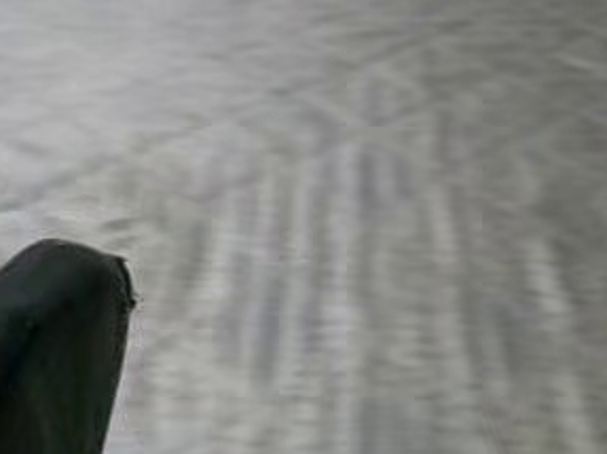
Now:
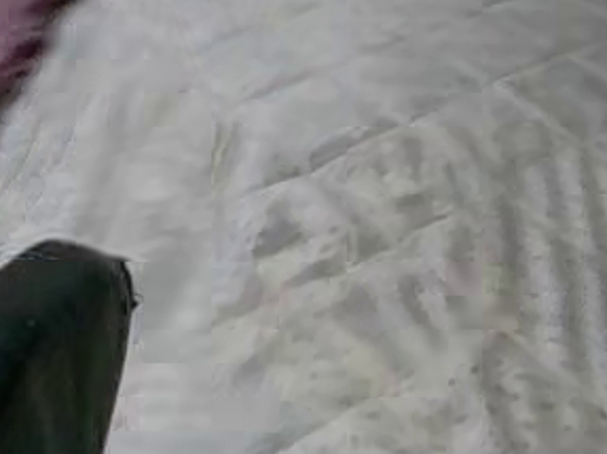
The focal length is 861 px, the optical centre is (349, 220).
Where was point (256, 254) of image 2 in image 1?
out of view
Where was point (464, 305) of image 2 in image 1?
[141, 314]
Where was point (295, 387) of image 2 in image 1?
out of view
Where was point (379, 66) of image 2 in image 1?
[119, 108]
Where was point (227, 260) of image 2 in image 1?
out of view
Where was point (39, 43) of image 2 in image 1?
out of view
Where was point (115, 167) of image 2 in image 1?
out of view
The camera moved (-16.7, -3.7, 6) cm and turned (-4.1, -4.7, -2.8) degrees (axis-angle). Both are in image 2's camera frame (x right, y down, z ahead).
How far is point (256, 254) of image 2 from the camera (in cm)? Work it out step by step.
Match in image 1: out of view, so can't triangulate
Depth by eye ~ 56.5 cm
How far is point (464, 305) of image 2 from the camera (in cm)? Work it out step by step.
Match in image 1: (141, 314)
Lens distortion: small
With the camera's turn undone = (141, 314) rotated by (4.1, 4.7, 2.8) degrees = (213, 243)
Shift in x = 213 - 464 = -251 px
Pixels from centre = 213 - 349 = -136 px
Depth = (focal length * move right - pixels from centre * move ahead) / shift = (861 * (-16.7) - (-136) * 6) / (-251) = (-14378.7 - (-816)) / (-251) = -13562.7 / (-251) = 54.0 cm
